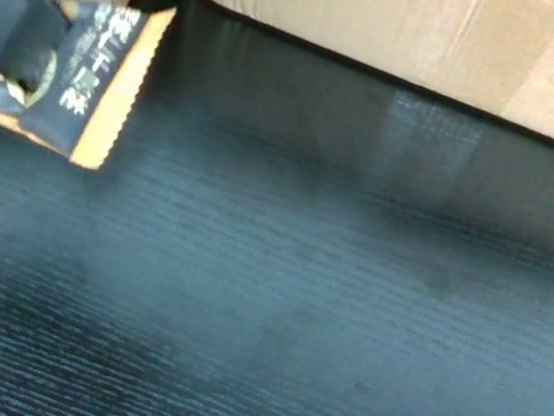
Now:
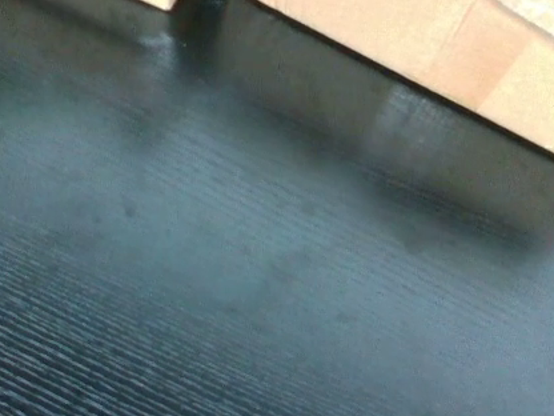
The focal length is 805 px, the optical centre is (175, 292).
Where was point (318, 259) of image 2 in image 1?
[323, 315]
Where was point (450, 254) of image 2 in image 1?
[488, 294]
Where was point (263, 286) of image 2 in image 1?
[255, 355]
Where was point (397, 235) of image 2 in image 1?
[418, 276]
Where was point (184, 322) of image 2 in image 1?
[159, 411]
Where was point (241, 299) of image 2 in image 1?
[230, 375]
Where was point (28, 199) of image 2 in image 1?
out of view
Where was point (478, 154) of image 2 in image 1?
[508, 167]
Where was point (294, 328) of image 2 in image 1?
[300, 407]
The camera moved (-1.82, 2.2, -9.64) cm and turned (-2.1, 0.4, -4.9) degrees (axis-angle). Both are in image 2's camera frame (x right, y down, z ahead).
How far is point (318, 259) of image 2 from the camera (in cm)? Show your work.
In image 1: (323, 315)
Lens distortion: small
With the camera's turn undone = (323, 315) rotated by (2.1, -0.4, 4.9) degrees = (316, 298)
Disparity in y = 298 - 259 = 39 px
Pixels from centre = 298 - 292 = 6 px
Depth = (focal length * move down - pixels from centre * move ahead) / disparity = (805 * 2.2 - 6 * (-9.64)) / 39 = (1771 - (-57.84)) / 39 = 1828.84 / 39 = 46.9 cm
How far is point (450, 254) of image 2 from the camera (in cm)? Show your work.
In image 1: (488, 294)
Lens distortion: small
With the camera's turn undone = (488, 294) rotated by (2.1, -0.4, 4.9) degrees = (481, 291)
Disparity in y = 291 - 254 = 37 px
Pixels from centre = 291 - 292 = -1 px
Depth = (focal length * move down - pixels from centre * move ahead) / disparity = (805 * 2.2 - (-1) * (-9.64)) / 37 = (1771 - 9.64) / 37 = 1761.36 / 37 = 47.6 cm
